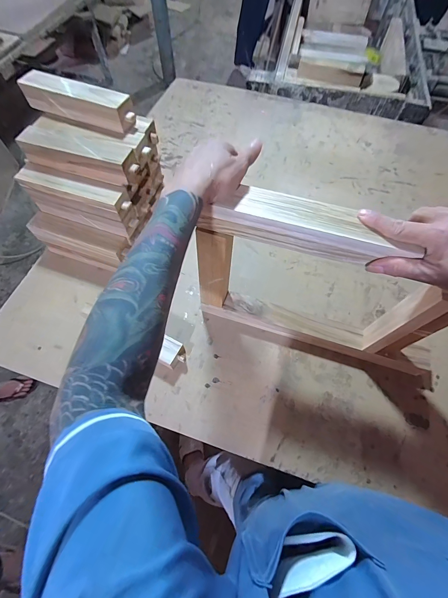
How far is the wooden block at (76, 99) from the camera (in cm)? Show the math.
Endpoints: (17, 84), (135, 118)
Actual span: about 22.8 cm
Span in the image = sqrt((135 - 17)^2 + (118 - 84)^2) = 123 px
Focal length: about 280 px
Distance from the camera = focal length * actual span / span in the image = 280 * 22.8 / 123 = 51.9 cm
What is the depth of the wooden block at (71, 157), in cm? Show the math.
Endpoints: (18, 136), (138, 170)
Actual span: about 23.6 cm
Span in the image = sqrt((138 - 18)^2 + (170 - 136)^2) = 125 px
Distance from the camera = focal length * actual span / span in the image = 280 * 23.6 / 125 = 52.9 cm
